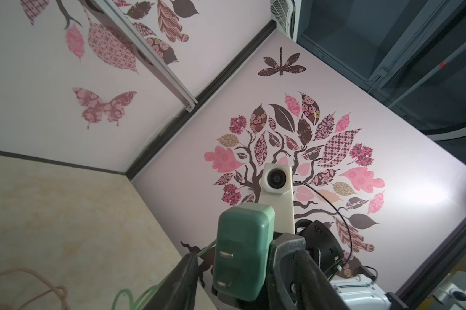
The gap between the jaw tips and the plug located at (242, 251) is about 0.2 inches.
